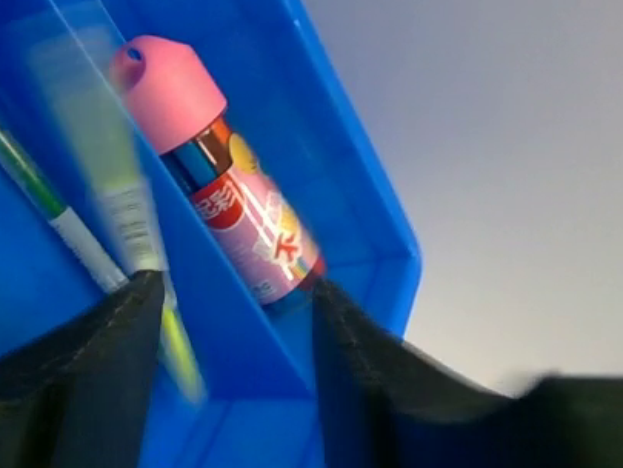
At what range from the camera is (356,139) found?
25.8cm

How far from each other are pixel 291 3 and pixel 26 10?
0.101 meters

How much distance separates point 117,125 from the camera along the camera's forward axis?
0.603ft

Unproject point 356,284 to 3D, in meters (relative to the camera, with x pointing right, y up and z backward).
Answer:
(0.020, -0.023, -0.281)

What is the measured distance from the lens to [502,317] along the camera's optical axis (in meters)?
0.356

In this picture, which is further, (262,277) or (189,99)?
(262,277)

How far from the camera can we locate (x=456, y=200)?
31.6cm

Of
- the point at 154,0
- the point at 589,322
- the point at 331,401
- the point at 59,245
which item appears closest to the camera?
the point at 331,401

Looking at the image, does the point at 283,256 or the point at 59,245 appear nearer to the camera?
the point at 59,245

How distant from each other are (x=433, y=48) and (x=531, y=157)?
69 mm

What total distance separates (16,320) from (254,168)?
11.1 centimetres

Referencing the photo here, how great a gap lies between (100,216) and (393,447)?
0.171 m

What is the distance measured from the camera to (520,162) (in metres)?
0.290

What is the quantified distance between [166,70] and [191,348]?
0.111m

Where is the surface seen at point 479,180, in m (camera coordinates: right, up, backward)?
(0.081, 0.026, -0.304)

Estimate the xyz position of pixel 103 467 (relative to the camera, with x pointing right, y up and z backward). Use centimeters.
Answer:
(-3.6, -4.0, -10.1)

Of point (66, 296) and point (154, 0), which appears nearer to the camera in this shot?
point (66, 296)

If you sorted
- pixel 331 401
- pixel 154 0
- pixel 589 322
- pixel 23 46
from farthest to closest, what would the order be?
pixel 589 322
pixel 154 0
pixel 23 46
pixel 331 401

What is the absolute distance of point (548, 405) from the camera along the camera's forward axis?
1.49 inches

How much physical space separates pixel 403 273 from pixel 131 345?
0.177m

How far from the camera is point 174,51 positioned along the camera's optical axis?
8.96 inches

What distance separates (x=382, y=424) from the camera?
69 millimetres

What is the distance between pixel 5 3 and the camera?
163 millimetres
